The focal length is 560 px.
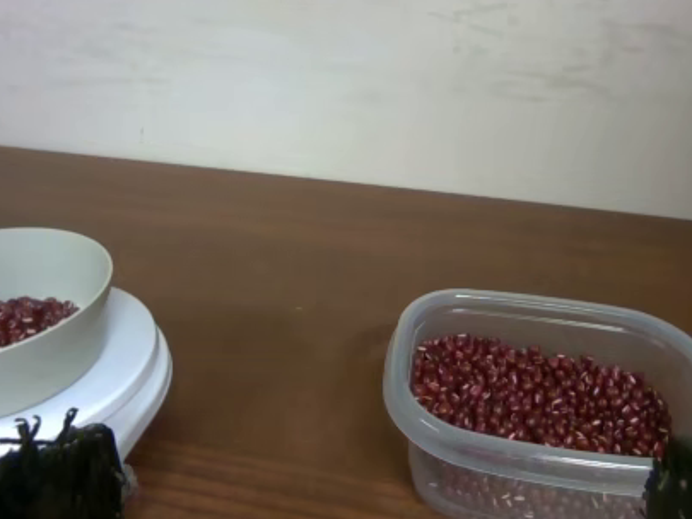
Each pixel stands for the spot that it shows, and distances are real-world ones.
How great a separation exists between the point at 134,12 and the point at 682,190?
0.61 meters

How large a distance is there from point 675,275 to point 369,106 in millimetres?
342

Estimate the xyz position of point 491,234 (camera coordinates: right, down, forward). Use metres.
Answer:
(0.143, -0.024, 0.535)

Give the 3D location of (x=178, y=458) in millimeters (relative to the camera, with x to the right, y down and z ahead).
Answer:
(-88, 106, 303)

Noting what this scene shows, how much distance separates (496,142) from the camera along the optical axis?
579 millimetres

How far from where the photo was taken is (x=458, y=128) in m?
0.58

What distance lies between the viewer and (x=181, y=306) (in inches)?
16.58

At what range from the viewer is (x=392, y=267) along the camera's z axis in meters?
0.47

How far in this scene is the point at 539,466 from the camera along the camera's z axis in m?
0.21

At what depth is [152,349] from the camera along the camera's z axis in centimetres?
32.3

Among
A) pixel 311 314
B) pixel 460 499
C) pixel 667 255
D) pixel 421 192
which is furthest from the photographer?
pixel 421 192

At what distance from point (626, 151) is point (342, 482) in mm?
460

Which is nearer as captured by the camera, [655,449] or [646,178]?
[655,449]

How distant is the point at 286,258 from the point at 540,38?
0.32 metres

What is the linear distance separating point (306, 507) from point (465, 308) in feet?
0.43

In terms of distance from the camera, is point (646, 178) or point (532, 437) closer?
point (532, 437)

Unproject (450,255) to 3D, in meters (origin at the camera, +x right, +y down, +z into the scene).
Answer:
(0.095, -0.004, 0.495)

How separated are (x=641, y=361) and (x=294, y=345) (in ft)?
0.71

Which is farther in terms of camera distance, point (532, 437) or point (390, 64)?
point (390, 64)

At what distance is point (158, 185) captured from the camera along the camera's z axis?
606mm

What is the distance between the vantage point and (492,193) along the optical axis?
60.7 cm

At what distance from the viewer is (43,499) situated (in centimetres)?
7.9

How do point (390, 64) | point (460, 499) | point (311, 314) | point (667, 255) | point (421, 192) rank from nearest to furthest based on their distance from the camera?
point (460, 499)
point (311, 314)
point (667, 255)
point (390, 64)
point (421, 192)
